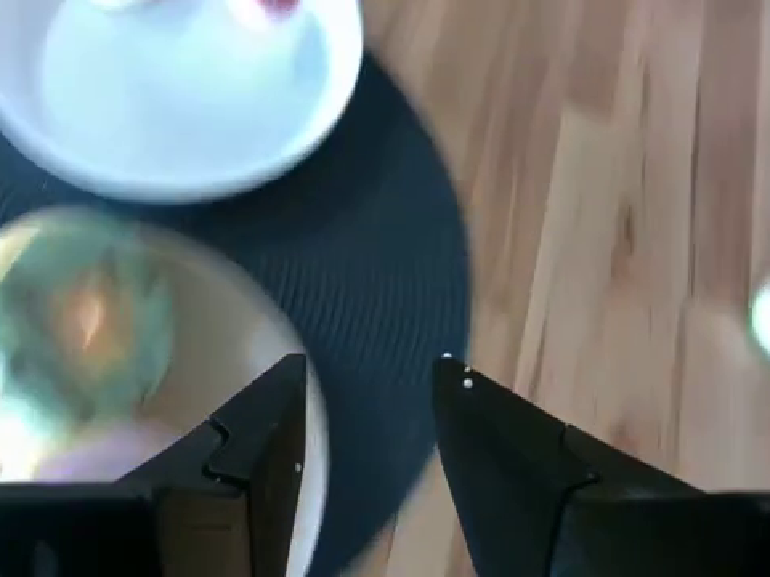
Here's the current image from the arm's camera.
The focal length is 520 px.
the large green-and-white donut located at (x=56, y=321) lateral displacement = Left: 10.6 cm
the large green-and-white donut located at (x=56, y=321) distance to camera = 18.0 cm
